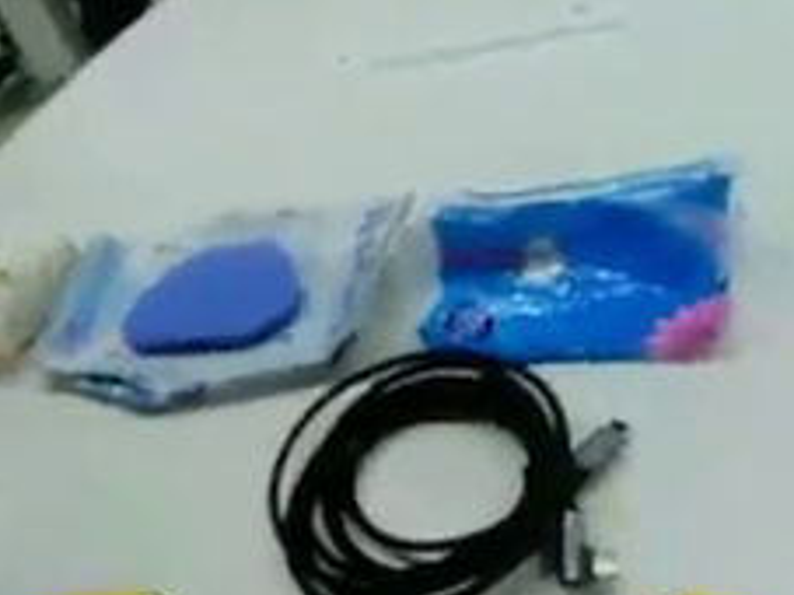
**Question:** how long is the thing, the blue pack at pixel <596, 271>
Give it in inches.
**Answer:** My estimate is 4.8 in.

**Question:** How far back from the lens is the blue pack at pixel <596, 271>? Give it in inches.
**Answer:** Depth: 11.7 in.

